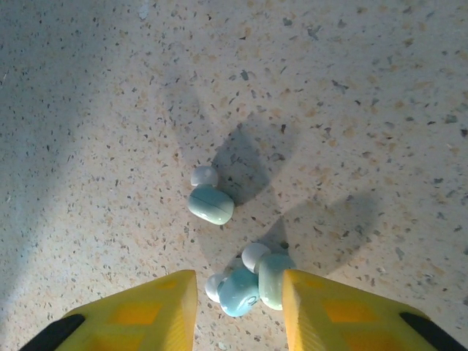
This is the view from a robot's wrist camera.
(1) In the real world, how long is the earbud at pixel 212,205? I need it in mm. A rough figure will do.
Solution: Roughly 26 mm
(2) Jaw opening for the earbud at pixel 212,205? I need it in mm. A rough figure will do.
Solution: Roughly 15 mm
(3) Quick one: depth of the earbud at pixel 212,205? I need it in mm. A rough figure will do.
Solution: Roughly 119 mm
